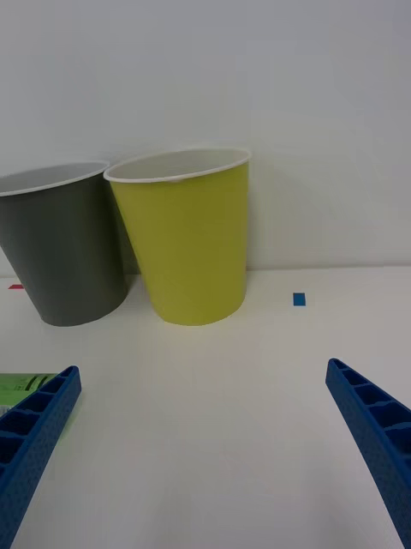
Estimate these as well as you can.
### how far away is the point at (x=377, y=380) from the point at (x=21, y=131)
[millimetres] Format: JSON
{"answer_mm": 696}

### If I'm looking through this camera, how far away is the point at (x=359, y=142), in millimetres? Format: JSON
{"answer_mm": 483}

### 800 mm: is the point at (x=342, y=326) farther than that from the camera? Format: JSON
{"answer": false}

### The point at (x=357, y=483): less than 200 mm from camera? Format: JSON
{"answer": false}

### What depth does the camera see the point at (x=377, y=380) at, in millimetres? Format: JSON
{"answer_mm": 366}

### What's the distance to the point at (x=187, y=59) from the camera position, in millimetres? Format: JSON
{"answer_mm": 488}

